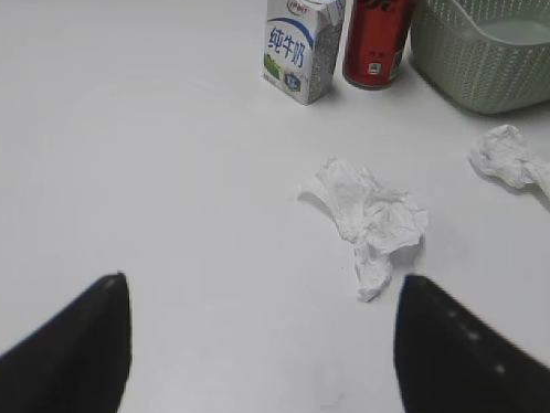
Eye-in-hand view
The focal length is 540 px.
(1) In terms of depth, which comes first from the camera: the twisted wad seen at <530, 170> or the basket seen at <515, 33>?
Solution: twisted wad
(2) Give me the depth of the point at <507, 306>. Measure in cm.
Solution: 40.5
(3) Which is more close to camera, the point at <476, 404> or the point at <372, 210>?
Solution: point at <476, 404>
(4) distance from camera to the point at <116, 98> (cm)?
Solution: 53.0
